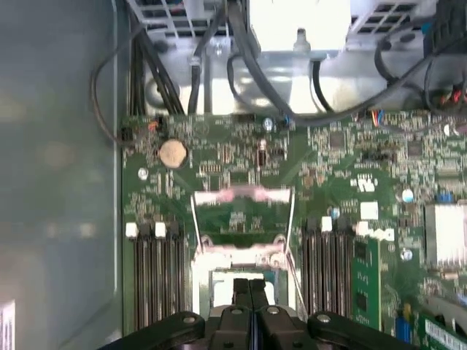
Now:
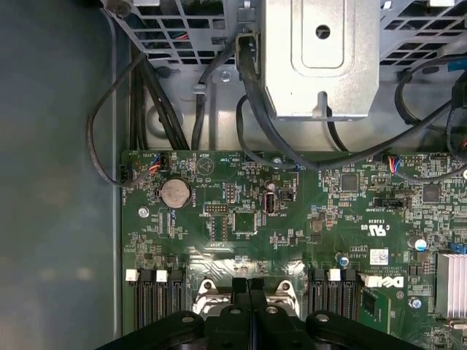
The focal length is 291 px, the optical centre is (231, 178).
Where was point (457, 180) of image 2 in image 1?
[438, 135]
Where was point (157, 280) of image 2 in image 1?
[156, 234]
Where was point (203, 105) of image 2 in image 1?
[198, 76]
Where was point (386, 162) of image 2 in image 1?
[370, 118]
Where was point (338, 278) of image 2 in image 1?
[329, 229]
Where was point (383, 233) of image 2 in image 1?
[372, 188]
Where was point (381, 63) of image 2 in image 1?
[361, 30]
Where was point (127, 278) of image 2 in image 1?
[127, 233]
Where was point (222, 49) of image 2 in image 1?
[214, 16]
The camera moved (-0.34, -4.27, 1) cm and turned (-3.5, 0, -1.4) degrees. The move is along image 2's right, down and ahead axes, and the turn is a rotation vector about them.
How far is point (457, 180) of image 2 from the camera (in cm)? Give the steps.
In image 1: (438, 135)
Lens distortion: small
Without the rotation = (438, 135) rotated by (3.5, 0, 1.4) degrees = (441, 122)
Shift in y = 122 - 180 = -58 px
Pixels from centre = 122 - 178 = -56 px
Depth = (focal length × move down - pixels from centre × move ahead) / shift = (291 × (-4.27) - (-56) × 1) / (-58) = (-1242.57 - (-56)) / (-58) = -1186.57 / (-58) = 20.5 cm
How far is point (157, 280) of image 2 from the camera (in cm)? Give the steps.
In image 1: (156, 234)
Lens distortion: small
Without the rotation = (156, 234) rotated by (3.5, 0, 1.4) degrees = (156, 214)
Shift in y = 214 - 280 = -66 px
Pixels from centre = 214 - 178 = 36 px
Depth = (focal length × move down - pixels from centre × move ahead) / shift = (291 × (-4.27) - 36 × 1) / (-66) = (-1242.57 - 36) / (-66) = -1278.57 / (-66) = 19.4 cm
